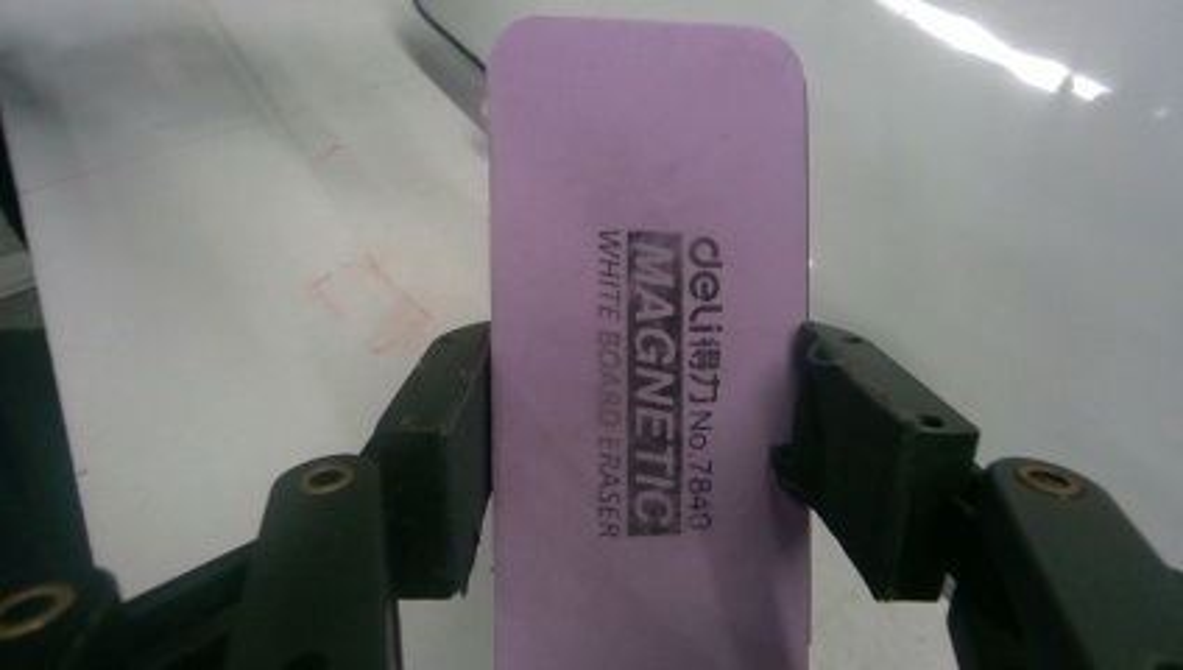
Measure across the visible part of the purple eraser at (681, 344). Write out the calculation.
Physical span ≈ 4.2 cm
Edges: (495, 346), (790, 343)
Span in the image = sqrt((790 - 495)^2 + (346 - 343)^2) = 295 px
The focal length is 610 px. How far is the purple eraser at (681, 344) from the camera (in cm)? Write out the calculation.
Distance from the camera = focal length * physical span / span in the image = 610 * 4.2 / 295 = 8.7 cm
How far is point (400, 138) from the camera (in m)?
0.286
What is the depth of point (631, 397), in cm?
8.4
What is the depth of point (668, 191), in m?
0.084
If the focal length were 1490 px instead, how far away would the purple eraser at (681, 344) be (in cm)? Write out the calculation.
Distance from the camera = focal length * physical span / span in the image = 1490 * 4.2 / 295 = 21.2 cm
